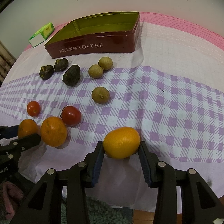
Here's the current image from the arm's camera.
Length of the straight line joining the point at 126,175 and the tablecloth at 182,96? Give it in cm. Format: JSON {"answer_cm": 13.8}
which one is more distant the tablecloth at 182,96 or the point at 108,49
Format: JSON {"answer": "point at 108,49"}
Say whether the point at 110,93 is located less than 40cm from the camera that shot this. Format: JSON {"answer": true}
